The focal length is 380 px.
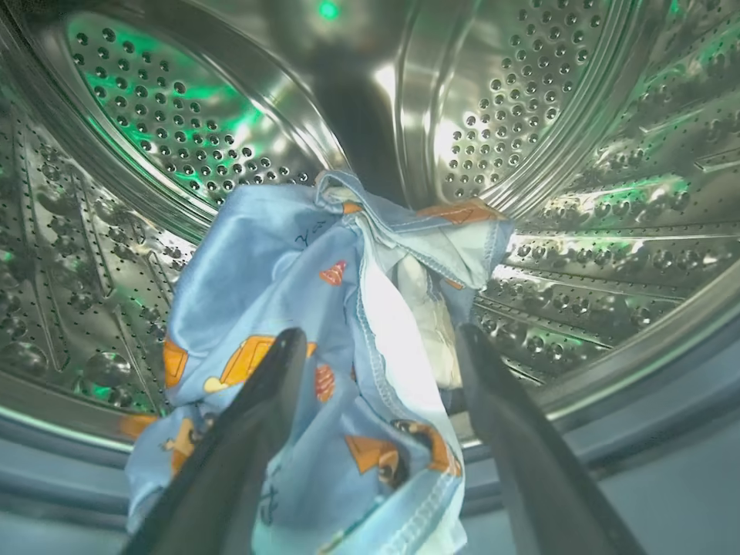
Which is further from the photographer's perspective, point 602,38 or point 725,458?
point 602,38

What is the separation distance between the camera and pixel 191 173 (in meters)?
0.38

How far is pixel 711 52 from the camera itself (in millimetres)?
221

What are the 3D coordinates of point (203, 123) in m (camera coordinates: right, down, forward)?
(-0.155, -0.143, 0.353)

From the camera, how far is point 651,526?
0.378ft

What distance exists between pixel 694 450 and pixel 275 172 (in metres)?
0.38

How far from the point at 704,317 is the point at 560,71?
266mm

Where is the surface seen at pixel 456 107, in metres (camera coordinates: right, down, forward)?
(0.080, -0.158, 0.342)

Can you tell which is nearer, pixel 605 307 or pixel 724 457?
pixel 724 457

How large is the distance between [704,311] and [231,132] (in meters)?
0.37

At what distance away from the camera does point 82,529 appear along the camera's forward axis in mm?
139

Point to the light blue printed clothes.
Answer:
(284,277)

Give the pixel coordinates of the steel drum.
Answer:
[592,115]

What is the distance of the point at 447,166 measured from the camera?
0.37m

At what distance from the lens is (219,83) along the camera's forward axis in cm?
33.6

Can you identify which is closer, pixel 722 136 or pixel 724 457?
pixel 724 457

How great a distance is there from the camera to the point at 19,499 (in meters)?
0.13

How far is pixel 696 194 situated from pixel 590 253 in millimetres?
81

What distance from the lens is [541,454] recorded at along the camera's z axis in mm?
65
